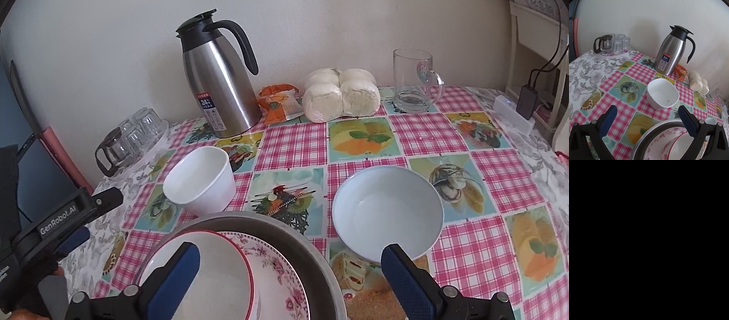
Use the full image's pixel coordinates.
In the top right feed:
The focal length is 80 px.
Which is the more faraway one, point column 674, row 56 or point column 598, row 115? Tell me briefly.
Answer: Point column 674, row 56, I'd say.
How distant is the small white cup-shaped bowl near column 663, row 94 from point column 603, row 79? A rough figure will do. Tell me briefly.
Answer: The distance is about 0.26 m.
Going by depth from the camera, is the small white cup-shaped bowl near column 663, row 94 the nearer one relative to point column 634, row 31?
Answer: Yes
